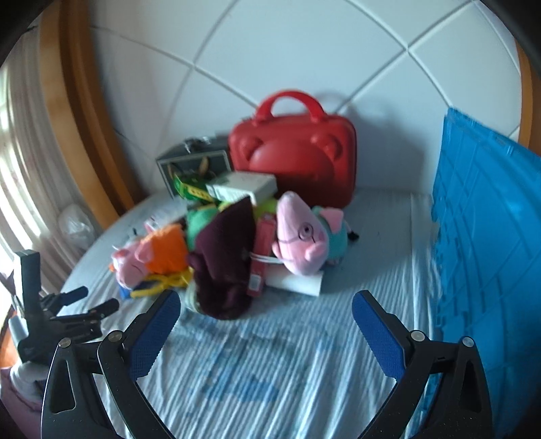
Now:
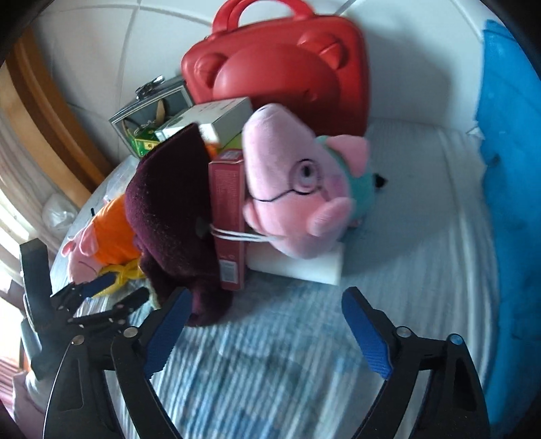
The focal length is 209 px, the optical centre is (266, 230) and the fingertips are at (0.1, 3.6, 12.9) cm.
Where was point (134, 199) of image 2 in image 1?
[211, 232]
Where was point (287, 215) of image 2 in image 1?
[295, 249]
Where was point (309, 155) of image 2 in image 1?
[308, 221]
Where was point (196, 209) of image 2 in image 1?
[244, 243]
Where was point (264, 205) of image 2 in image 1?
[284, 244]
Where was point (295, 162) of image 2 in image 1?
[301, 224]
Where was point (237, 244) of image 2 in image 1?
[264, 265]
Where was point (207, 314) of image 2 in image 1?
[235, 309]
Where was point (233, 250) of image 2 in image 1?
[261, 268]
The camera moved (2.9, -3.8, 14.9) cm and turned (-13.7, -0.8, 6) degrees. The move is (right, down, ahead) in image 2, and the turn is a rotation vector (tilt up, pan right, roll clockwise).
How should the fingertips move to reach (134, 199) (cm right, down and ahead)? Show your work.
Same point in image 1: (211, 232)
Lens distortion: too large to triangulate
Depth ≈ 14.5 cm
Right of the camera ≈ -10.9 cm
Down from the camera ≈ -2.6 cm
Offset = (right, down, depth) - fingertips = (-10.9, -2.6, 14.5) - (0.1, 3.6, 12.9) = (-11.0, -6.2, 1.6) cm
Is that point where the fingertips would close? no
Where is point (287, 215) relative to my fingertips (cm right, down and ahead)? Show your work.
Same point in image 1: (295, 249)
Lens distortion: small
With the camera's turn undone = (295, 249) rotated by (13.7, 0.8, -6) degrees = (297, 195)
Disparity in y = 195 - 215 = -20 px
Pixels from centre = 195 - 230 = -35 px
Depth = (focal length * move down - pixels from centre * move ahead) / disparity = (209 * (-3.8) - (-35) * 14.9) / (-20) = (-794.2 - (-521.5)) / (-20) = -272.7 / (-20) = 13.6 cm
Right of the camera = (x - centre x) * depth / focal length = (287 - 266) * 13.6 / 209 = 1.4 cm
Down from the camera = (y - centre y) * depth / focal length = (215 - 230) * 13.6 / 209 = -1.0 cm
Offset = (right, down, depth) - fingertips = (1.4, -1.0, 13.6) - (0.1, 3.6, 12.9) = (1.3, -4.6, 0.7) cm
Is that point where the fingertips would close? no
